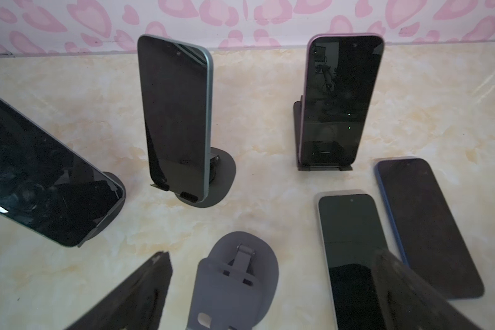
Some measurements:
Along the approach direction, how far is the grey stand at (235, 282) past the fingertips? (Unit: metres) Roughly 0.045 m ahead of the tips.
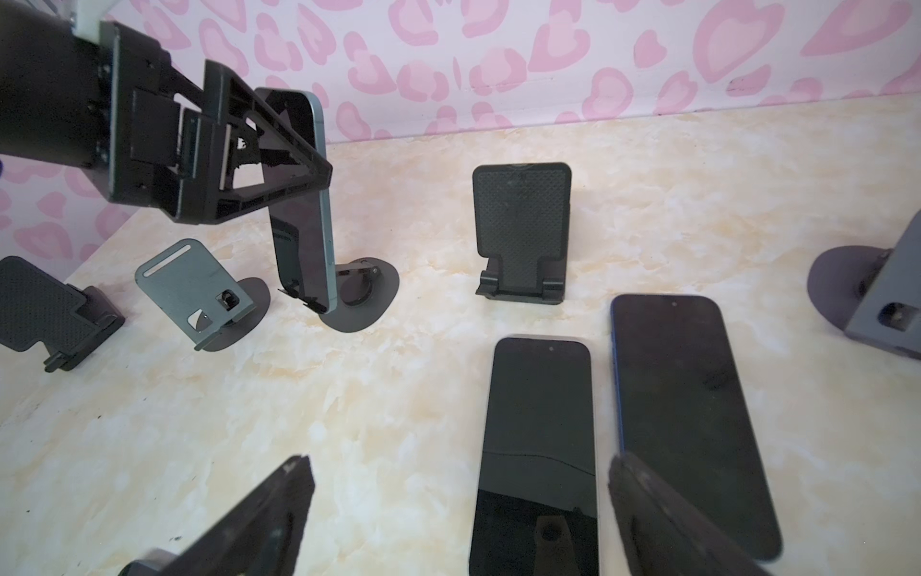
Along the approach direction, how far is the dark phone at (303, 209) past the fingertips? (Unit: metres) Roughly 0.170 m ahead of the tips.
